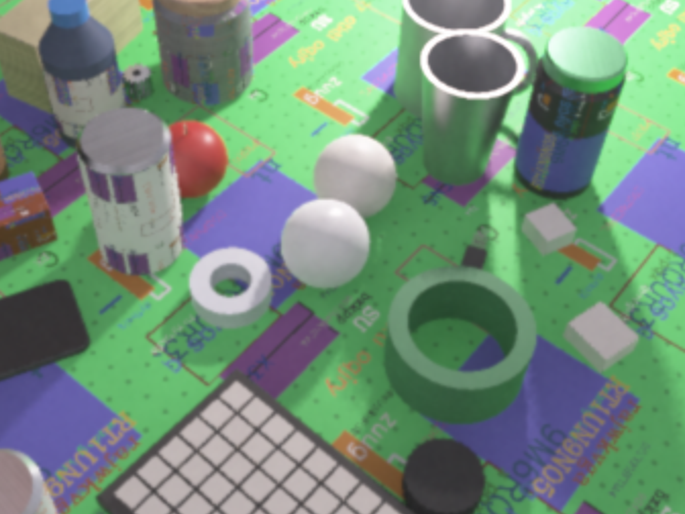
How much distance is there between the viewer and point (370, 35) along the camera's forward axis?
951 millimetres

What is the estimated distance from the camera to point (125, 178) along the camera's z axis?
0.67 meters

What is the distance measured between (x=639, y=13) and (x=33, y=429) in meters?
0.69

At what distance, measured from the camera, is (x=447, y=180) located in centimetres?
83.1

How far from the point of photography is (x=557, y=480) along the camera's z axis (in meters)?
0.67

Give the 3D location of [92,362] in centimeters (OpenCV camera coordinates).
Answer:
(-18.1, 7.6, 71.5)

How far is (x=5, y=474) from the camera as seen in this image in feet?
1.69

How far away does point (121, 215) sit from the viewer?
2.305 ft

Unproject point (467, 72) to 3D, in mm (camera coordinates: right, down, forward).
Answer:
(103, -152, 813)

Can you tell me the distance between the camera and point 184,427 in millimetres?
670

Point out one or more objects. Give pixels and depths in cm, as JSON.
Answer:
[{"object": "bottle", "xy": [78, 66], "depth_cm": 76.9}]

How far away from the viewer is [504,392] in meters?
0.68
